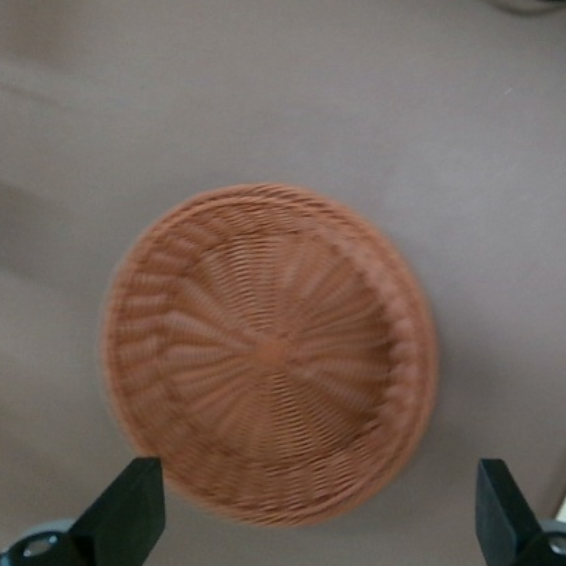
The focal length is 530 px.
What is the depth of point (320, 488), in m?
0.47
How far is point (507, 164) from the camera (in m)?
0.46
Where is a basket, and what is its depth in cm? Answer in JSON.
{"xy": [269, 340], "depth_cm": 49.1}
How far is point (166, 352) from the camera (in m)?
0.50
